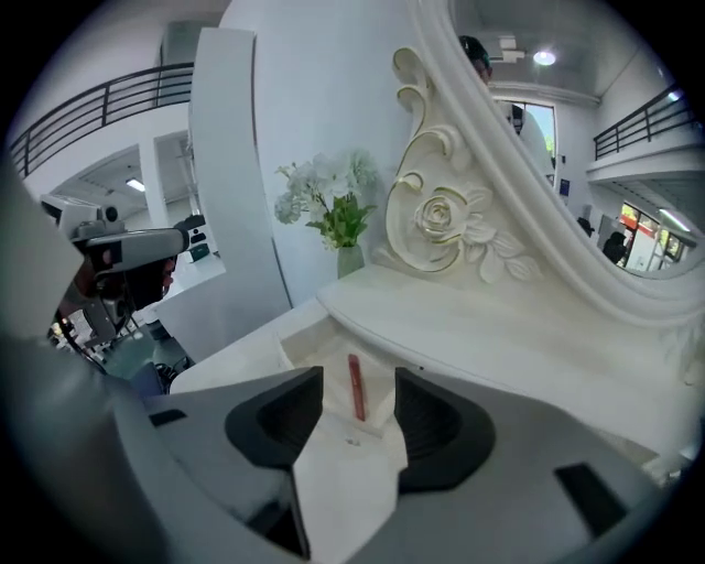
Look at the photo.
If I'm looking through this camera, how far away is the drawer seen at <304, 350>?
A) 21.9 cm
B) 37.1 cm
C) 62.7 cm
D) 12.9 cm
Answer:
A
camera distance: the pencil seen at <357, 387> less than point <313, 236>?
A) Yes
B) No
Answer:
A
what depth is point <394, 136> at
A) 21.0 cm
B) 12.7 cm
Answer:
A
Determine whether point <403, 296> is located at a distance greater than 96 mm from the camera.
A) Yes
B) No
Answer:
A
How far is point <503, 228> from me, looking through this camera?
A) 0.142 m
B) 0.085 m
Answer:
A
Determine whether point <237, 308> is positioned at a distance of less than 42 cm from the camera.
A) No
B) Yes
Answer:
A
